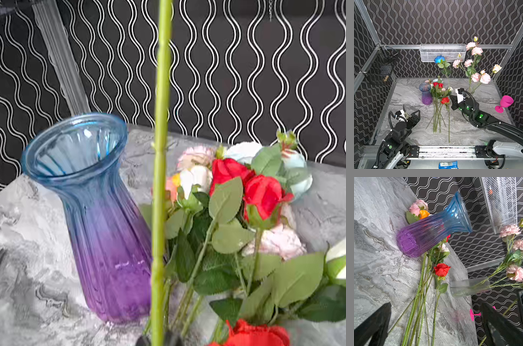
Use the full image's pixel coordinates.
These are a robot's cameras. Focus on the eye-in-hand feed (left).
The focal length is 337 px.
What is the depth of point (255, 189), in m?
0.398
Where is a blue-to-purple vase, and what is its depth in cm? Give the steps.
Location: (102, 224)
Edges: (69, 118), (113, 322)
Span in the image = sqrt((113 - 69)**2 + (322 - 118)**2) = 209 px
Real span ~ 22.4 cm
Depth = focal length * real span / span in the image = 337 * 22.4 / 209 = 36.1 cm
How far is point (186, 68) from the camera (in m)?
0.649
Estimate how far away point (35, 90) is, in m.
0.774
